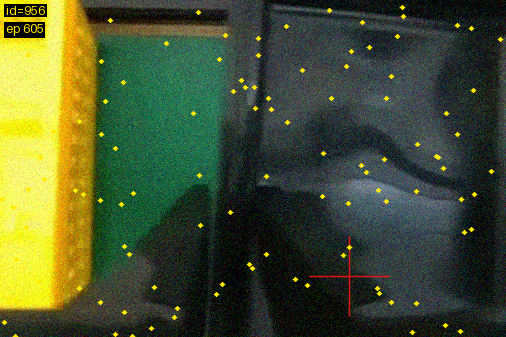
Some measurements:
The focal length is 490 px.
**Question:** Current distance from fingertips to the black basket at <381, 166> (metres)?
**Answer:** 0.083

